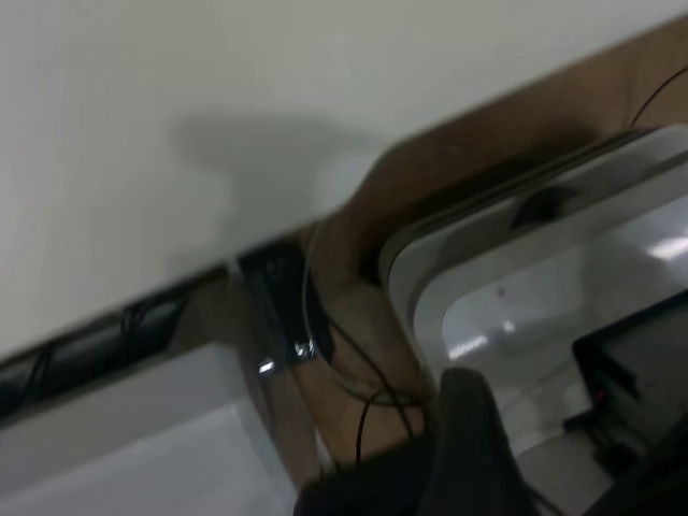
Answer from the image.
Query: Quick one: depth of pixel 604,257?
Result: Approx. 71.4 cm.
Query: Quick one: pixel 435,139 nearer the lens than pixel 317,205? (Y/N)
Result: N.
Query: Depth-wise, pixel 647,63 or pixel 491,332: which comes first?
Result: Pixel 491,332.
